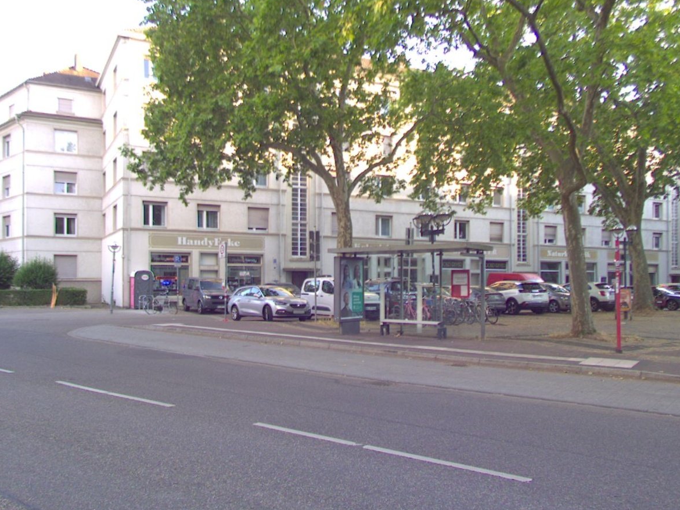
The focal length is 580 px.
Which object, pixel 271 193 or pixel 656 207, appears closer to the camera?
pixel 271 193

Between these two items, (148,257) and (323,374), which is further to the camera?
(148,257)

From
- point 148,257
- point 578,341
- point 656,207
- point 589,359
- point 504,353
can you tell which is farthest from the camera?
point 656,207

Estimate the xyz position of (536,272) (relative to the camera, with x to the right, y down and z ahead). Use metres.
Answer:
(17.07, 1.53, 52.56)

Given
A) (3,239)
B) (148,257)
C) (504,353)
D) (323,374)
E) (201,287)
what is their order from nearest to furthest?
(323,374), (504,353), (201,287), (148,257), (3,239)

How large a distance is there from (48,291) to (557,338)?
101 ft

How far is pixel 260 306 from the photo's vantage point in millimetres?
22526

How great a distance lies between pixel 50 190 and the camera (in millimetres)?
40679

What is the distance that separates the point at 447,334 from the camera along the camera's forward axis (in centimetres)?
1597

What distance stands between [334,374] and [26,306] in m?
28.8

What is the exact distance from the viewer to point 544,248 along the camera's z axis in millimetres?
53265

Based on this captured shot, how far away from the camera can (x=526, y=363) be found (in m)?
12.0

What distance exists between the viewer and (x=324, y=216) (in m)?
42.0

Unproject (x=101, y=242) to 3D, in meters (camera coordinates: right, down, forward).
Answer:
(-17.97, -0.90, 42.21)

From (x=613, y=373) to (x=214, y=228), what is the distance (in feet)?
99.7

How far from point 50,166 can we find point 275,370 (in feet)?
120

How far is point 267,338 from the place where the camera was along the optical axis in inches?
638

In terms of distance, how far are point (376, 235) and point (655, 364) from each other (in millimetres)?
33129

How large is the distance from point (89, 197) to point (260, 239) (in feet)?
45.9

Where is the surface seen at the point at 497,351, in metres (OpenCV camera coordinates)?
(3.52, 2.13, 13.42)

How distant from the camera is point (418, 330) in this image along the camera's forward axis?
19.8 meters

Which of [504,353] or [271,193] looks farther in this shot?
[271,193]

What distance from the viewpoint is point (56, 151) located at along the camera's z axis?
41.4m
